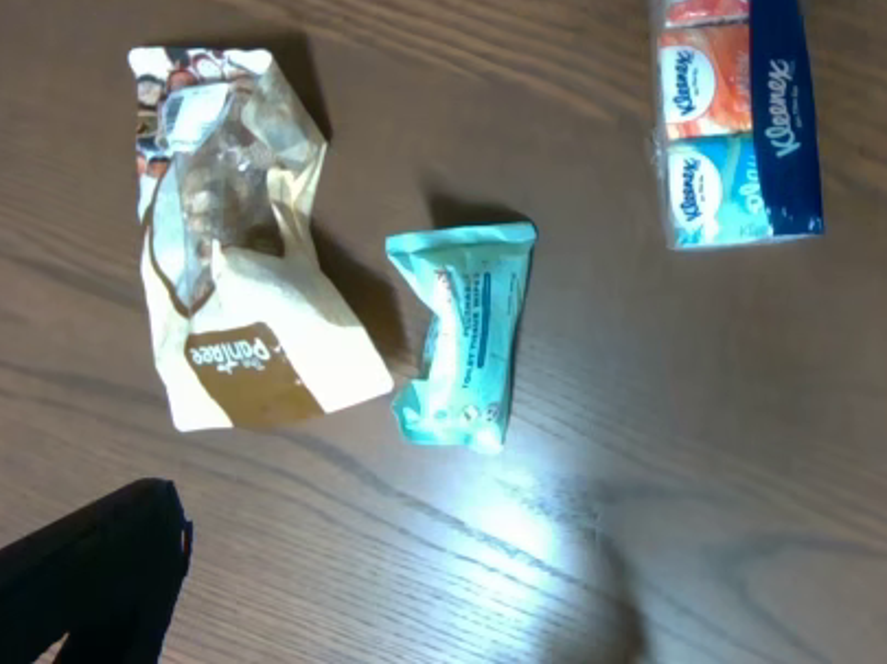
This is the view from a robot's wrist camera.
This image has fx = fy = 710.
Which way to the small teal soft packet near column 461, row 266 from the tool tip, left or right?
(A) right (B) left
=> B
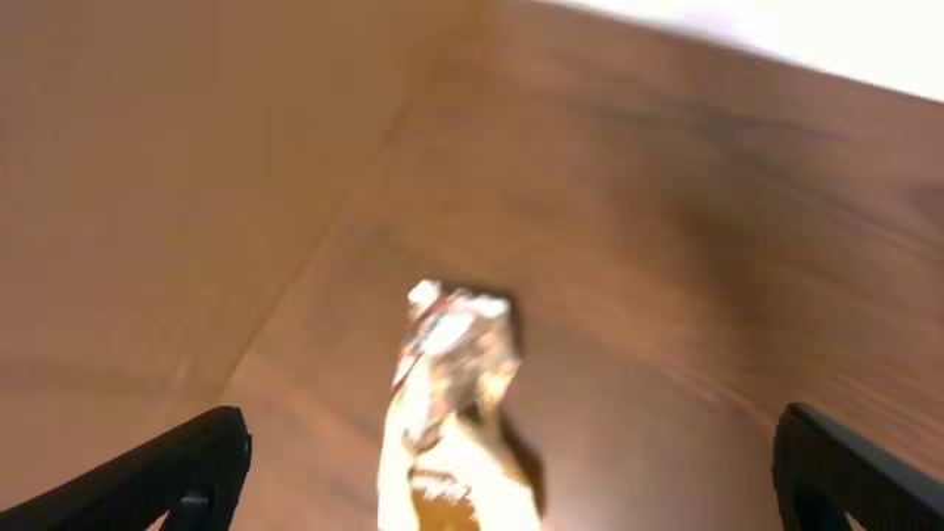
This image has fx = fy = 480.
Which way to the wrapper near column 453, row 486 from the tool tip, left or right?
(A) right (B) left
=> B
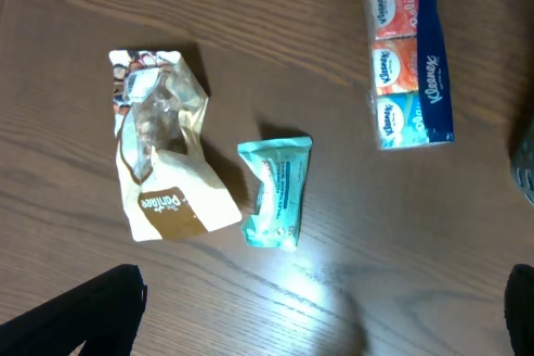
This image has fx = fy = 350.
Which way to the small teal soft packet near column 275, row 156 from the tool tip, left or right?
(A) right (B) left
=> B
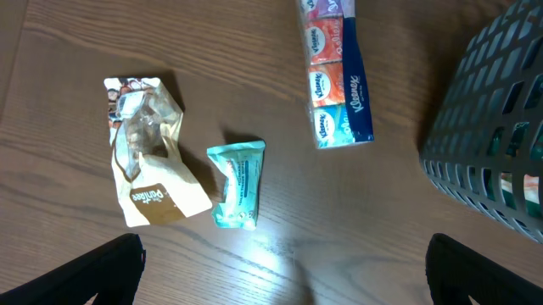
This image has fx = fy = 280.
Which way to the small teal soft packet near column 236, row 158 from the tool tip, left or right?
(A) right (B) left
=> B
